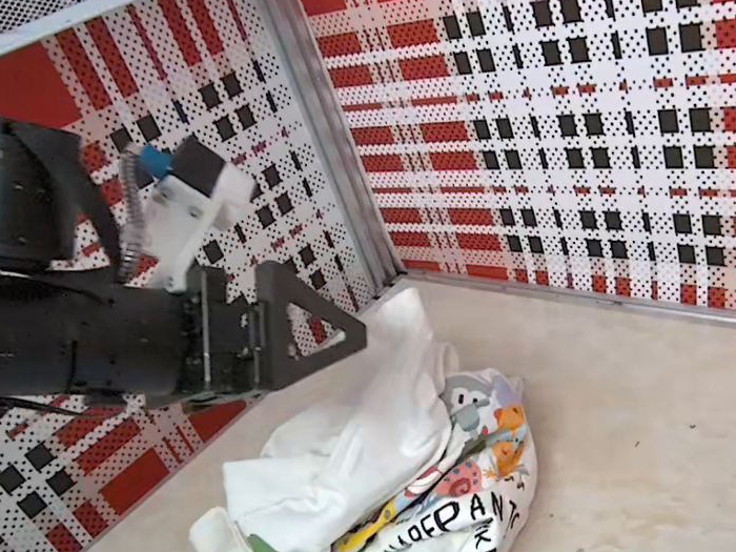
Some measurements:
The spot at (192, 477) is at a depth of 742 mm.
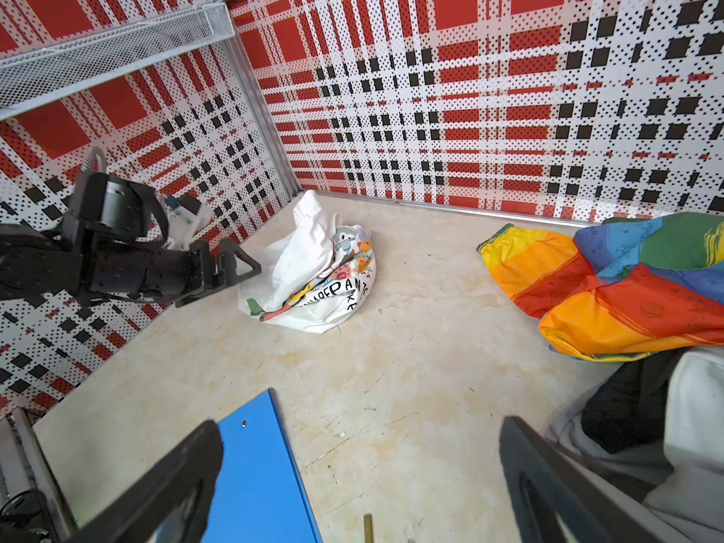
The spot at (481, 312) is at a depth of 454 mm.
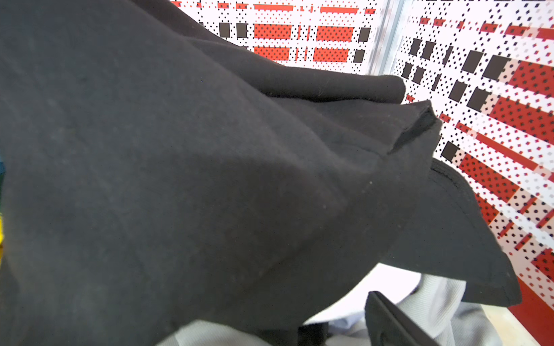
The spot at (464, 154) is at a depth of 309 mm.
